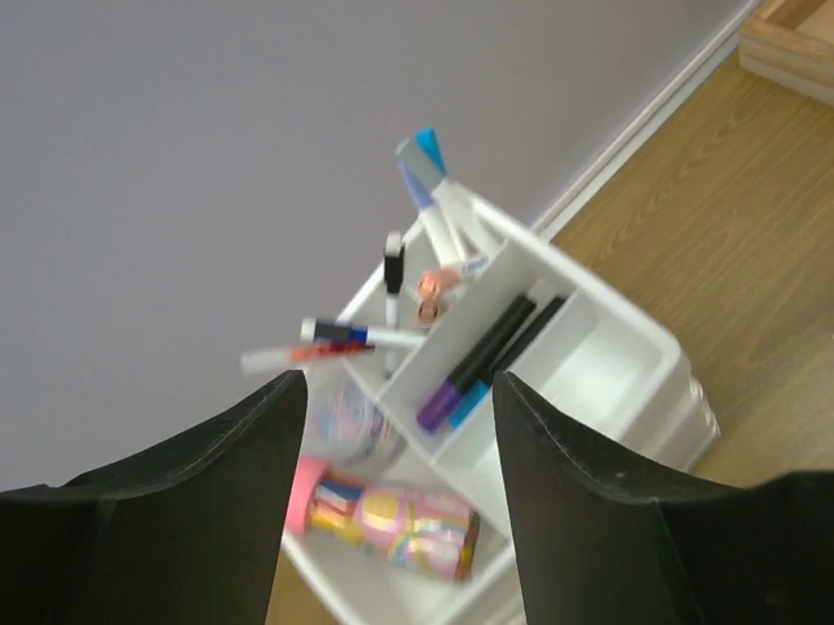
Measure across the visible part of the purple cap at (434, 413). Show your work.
Actual size ≈ 3.2 cm
Edges: (422, 428), (455, 387)
Size in the image = sqrt((455 - 422)^2 + (428 - 387)^2) = 53 px
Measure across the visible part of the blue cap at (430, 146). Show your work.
Actual size ≈ 2.9 cm
Edges: (422, 129), (445, 175)
Size in the image = sqrt((445 - 422)^2 + (175 - 129)^2) = 51 px
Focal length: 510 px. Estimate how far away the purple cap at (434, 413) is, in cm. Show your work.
Depth = focal length * actual size / size in the image = 510 * 3.2 / 53 = 30.8 cm
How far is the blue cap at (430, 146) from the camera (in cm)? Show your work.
Depth = focal length * actual size / size in the image = 510 * 2.9 / 51 = 29.0 cm
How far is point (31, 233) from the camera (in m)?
0.343
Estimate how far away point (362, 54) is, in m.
0.384
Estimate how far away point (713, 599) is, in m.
0.046
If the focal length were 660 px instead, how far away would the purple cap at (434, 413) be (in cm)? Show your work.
Depth = focal length * actual size / size in the image = 660 * 3.2 / 53 = 39.8 cm
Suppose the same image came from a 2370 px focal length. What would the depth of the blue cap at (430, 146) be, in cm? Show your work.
Depth = focal length * actual size / size in the image = 2370 * 2.9 / 51 = 134.8 cm
